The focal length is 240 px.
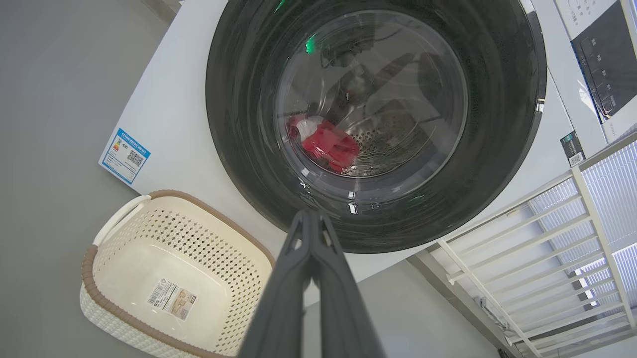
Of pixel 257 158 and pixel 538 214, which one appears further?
pixel 538 214

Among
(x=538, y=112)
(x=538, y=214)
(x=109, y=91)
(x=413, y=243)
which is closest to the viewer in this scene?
(x=538, y=112)

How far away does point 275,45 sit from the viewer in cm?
32.0

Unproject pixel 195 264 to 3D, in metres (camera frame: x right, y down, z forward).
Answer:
(-0.255, 0.191, 0.498)

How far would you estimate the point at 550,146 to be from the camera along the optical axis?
0.368 metres

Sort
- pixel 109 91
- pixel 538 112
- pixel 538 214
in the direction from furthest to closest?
pixel 538 214, pixel 109 91, pixel 538 112

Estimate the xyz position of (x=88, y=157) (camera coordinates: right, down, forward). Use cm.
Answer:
(-46.3, -3.1, 46.8)

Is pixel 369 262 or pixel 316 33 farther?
pixel 369 262

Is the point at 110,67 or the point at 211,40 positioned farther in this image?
the point at 110,67

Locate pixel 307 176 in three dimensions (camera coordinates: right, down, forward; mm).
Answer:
(-19, 6, 447)

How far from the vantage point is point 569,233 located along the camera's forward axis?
1.137m

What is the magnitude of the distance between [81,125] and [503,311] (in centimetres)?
193.5

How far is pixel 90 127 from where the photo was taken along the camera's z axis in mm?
507

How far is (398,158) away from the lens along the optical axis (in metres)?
0.440

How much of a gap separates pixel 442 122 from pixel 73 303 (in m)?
0.614

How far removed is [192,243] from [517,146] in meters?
0.583

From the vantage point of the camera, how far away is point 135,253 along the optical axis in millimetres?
433

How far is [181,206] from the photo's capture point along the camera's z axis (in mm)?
442

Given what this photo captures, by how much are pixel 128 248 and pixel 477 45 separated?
63.0cm

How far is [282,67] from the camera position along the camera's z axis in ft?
1.139

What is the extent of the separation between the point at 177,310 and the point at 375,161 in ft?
1.493

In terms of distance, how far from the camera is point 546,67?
11.18 inches
